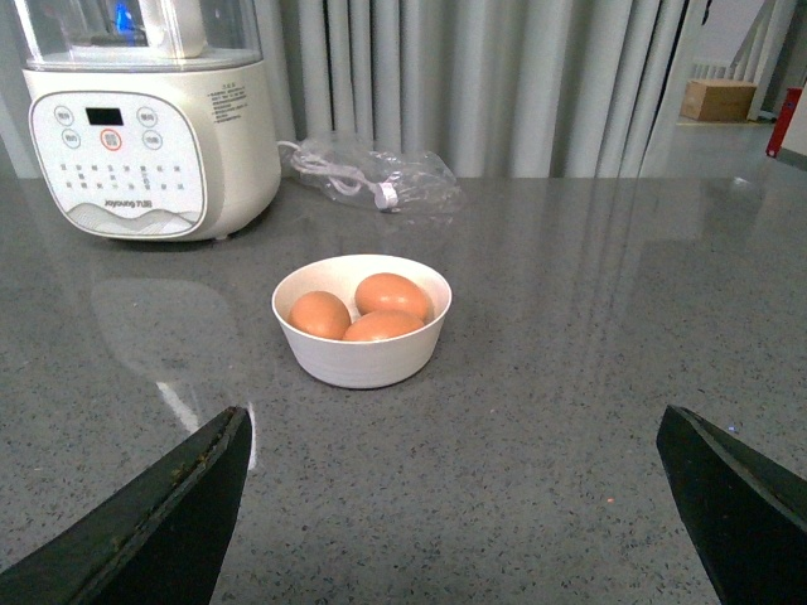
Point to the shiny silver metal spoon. not in the image
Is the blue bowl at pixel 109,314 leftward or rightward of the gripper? not found
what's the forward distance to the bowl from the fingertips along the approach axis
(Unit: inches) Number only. 6.5
